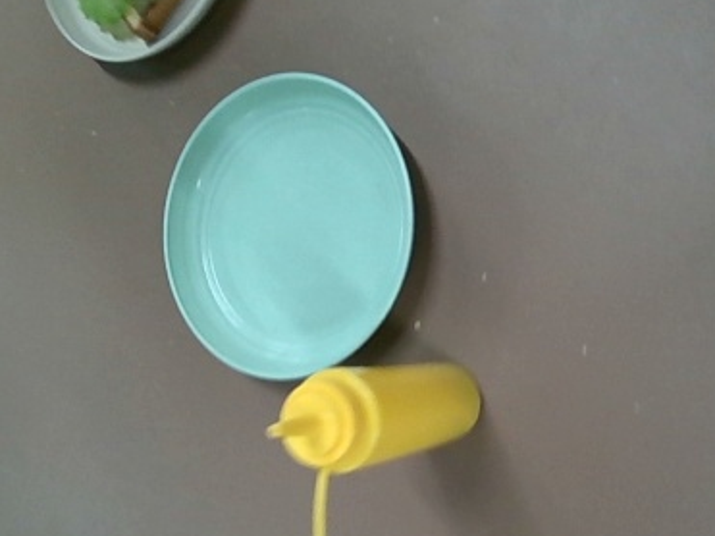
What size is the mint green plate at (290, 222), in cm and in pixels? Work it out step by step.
True size ≈ 19.7 cm
Opposite edges: (289, 74), (289, 378)
Size in pixels = 378 - 74 = 304 px
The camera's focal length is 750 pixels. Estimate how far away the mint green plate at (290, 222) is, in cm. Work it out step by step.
Distance = focal length × true size / size in pixels = 750 × 19.7 / 304 = 48.6 cm
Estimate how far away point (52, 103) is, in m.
0.622
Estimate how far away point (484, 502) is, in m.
0.453
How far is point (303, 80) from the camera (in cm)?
47.6
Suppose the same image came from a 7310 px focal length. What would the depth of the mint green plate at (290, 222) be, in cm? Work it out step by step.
Distance = focal length × true size / size in pixels = 7310 × 19.7 / 304 = 473.7 cm
